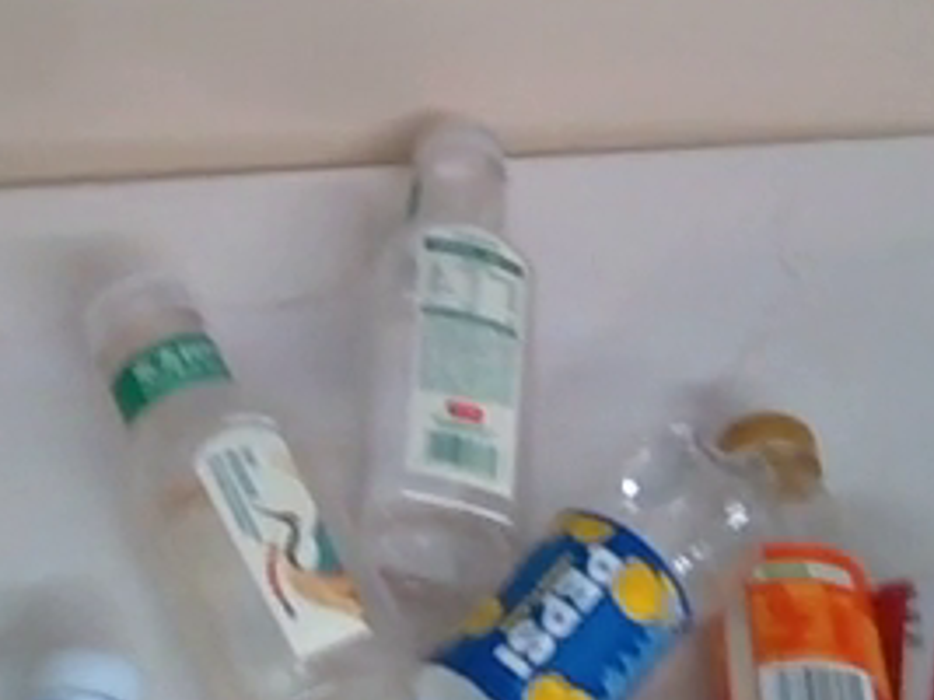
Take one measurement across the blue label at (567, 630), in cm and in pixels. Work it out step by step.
Physical size ~ 5.2 cm
Endpoints: (511, 578), (634, 692)
Size in pixels = sqrt((634 - 511)**2 + (692 - 578)**2) = 168 px
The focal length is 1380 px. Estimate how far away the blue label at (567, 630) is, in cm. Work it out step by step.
Distance = focal length * physical size / size in pixels = 1380 * 5.2 / 168 = 42.7 cm
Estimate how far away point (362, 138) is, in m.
0.611
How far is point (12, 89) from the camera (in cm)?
51.6
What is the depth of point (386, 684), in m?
0.416
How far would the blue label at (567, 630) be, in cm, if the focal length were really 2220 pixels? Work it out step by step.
Distance = focal length * physical size / size in pixels = 2220 * 5.2 / 168 = 68.7 cm
